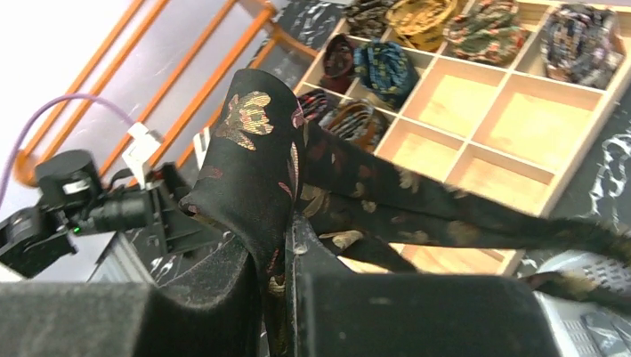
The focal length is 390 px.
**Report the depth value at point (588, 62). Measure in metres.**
0.470

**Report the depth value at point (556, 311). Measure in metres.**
0.351

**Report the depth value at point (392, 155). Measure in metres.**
0.600

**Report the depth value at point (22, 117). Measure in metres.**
0.693

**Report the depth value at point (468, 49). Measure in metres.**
0.553

